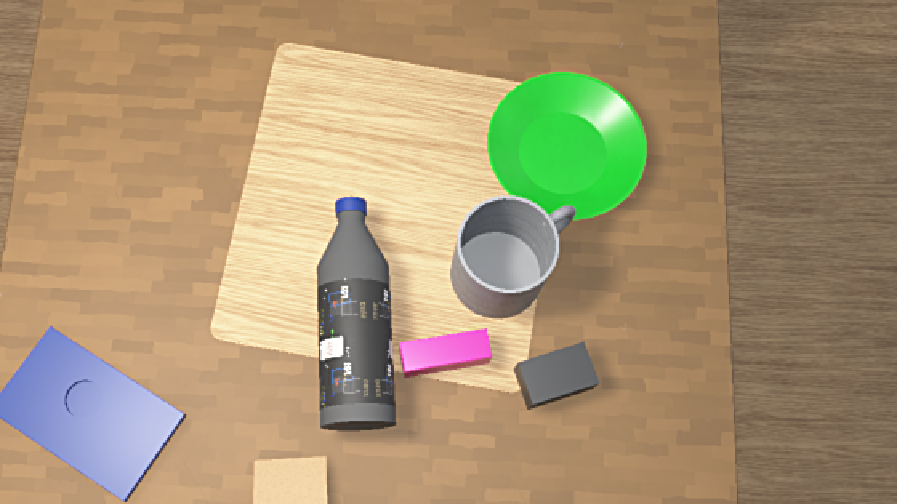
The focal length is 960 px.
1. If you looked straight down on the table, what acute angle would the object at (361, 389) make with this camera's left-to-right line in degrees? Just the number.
87
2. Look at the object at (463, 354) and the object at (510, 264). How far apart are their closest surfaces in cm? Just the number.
2
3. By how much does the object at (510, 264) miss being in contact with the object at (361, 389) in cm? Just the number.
6
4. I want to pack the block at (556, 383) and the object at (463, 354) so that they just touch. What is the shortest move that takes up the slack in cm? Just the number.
2
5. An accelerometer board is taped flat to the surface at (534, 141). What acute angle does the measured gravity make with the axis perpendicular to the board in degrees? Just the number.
0
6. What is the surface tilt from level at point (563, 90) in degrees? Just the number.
34
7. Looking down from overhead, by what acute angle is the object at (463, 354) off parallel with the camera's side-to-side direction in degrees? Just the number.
11
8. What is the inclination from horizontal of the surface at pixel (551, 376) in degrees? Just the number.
0
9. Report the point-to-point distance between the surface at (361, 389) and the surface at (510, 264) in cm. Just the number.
20
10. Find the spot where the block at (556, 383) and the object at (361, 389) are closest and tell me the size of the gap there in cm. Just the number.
11
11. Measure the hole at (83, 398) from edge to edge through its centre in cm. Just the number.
3
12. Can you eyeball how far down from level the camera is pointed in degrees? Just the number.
72
